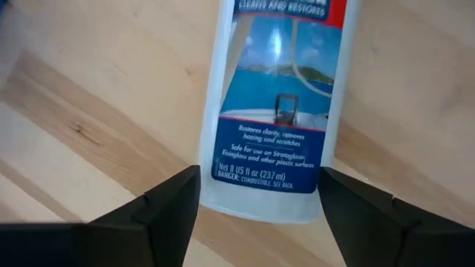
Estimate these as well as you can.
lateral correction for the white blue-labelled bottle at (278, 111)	Right: 0.7 centimetres.
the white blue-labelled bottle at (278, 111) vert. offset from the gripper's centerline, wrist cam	Up: 2.9 centimetres.
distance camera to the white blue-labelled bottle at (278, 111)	10.2 centimetres.
